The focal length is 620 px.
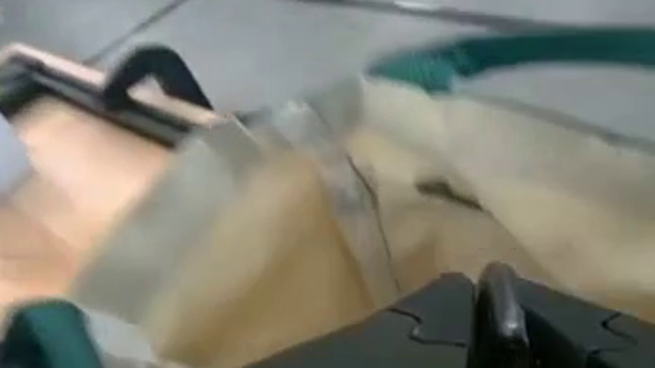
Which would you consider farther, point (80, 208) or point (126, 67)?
point (126, 67)

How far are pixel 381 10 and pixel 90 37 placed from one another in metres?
1.404

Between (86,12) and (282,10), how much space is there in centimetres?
115.4

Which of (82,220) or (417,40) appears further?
(417,40)

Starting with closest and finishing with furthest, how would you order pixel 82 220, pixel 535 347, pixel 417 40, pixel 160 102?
pixel 535 347, pixel 82 220, pixel 160 102, pixel 417 40

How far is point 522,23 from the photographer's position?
1.958 meters

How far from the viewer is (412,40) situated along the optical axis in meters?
2.124

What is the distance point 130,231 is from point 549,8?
2.059 meters

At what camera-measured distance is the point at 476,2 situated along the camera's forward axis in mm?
2160

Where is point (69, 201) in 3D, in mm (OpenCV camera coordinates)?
(-182, 13, 479)

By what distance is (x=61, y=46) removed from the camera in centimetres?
298.3

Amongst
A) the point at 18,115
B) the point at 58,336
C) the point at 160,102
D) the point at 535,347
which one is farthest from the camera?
the point at 18,115

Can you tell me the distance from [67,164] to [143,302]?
38.6 cm

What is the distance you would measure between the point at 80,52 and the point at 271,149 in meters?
2.939

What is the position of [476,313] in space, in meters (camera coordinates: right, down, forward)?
(0.020, 0.017, 0.080)

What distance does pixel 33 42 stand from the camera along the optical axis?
10.275 feet

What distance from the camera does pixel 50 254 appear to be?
1.437 feet

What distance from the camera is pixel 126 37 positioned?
284.7cm

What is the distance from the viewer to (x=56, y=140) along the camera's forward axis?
1.829ft

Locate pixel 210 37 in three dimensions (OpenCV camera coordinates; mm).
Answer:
(-465, -600, 2655)

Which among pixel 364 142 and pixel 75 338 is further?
pixel 364 142

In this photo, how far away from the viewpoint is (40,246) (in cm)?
44.8

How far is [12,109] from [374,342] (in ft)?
2.090
